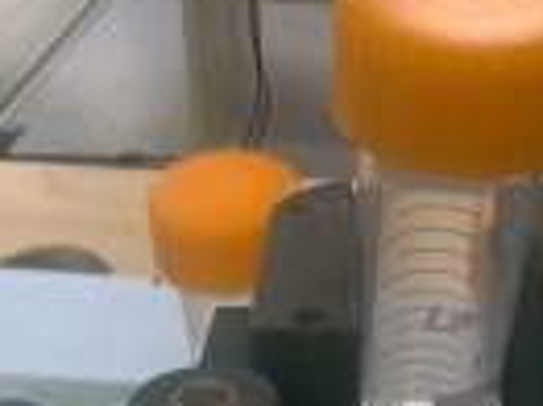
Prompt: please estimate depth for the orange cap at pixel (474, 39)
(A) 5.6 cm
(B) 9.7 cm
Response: A

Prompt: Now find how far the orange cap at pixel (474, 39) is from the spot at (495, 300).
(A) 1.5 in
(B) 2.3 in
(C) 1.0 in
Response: C

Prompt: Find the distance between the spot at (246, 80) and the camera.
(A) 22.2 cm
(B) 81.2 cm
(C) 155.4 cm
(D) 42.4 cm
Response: C

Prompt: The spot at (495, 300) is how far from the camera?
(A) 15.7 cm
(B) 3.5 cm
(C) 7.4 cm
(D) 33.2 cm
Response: C

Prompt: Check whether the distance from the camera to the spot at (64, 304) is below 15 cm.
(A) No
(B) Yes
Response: A

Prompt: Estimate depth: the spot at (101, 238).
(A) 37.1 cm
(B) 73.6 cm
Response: A

